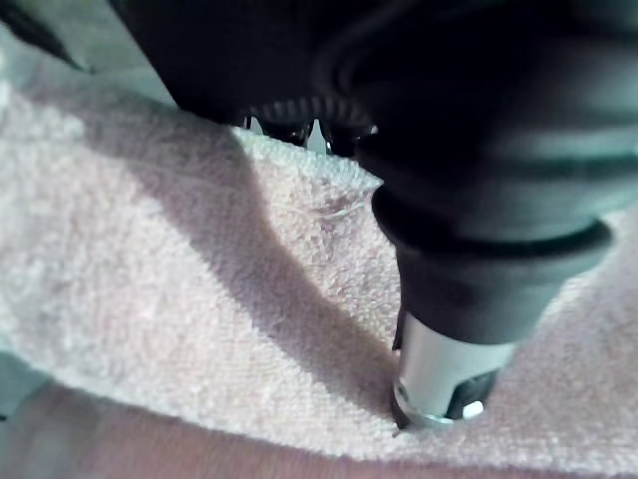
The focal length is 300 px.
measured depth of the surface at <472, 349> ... 0.092 meters
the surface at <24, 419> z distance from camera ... 0.082 meters
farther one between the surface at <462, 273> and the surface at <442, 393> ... the surface at <442, 393>
